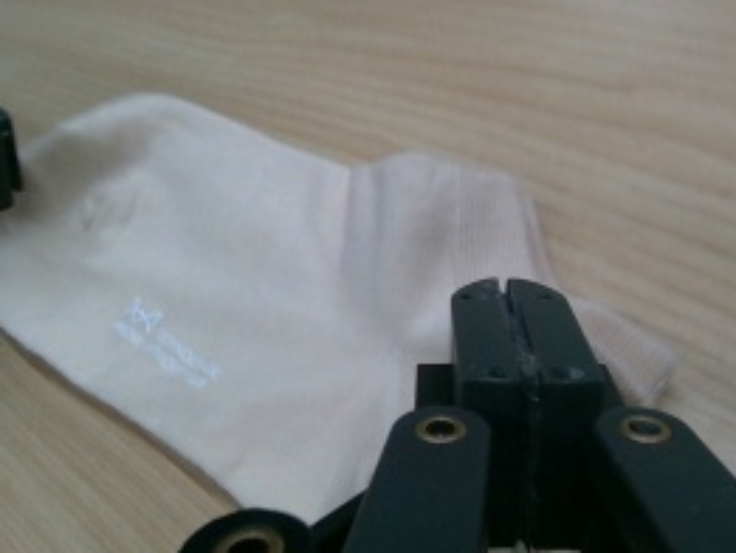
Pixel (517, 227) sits 14.0 cm from the camera.
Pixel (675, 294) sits 12.8 cm from the camera.
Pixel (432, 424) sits 7.2 cm from the camera.
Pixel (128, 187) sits 20.0 cm from the camera.
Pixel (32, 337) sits 18.6 cm from the camera.
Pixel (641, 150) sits 15.5 cm from the camera.
